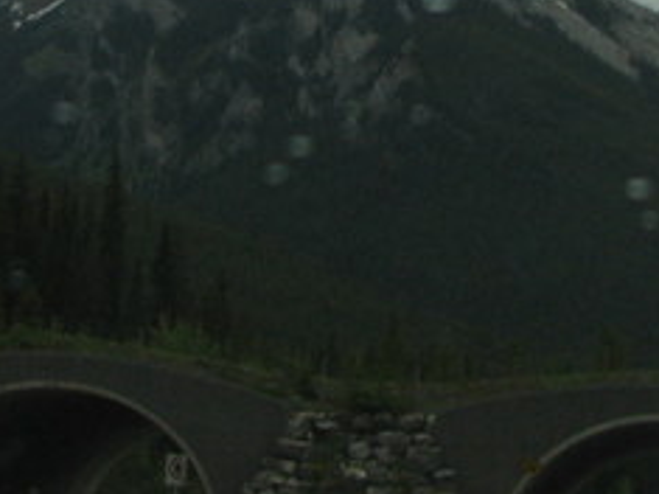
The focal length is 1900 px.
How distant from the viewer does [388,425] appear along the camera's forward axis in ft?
203

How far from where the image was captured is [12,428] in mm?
68231

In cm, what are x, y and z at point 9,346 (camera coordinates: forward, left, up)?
(6298, 1047, -327)

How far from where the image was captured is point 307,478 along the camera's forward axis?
61.0 metres

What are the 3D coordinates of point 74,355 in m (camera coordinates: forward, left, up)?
(61.68, 8.20, -3.48)

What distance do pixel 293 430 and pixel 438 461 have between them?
15.9ft

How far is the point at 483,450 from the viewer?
6143cm

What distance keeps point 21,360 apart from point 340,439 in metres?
10.6

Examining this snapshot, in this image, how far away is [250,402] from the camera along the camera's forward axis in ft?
203

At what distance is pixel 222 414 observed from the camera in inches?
2435

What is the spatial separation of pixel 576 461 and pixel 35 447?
20742mm

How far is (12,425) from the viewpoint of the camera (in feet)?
222

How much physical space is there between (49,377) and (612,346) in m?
22.8

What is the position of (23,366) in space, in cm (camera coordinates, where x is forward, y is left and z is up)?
(6163, 980, -384)

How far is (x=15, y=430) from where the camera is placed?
226 ft

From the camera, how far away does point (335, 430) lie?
61824 millimetres

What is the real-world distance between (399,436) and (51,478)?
19.9 meters
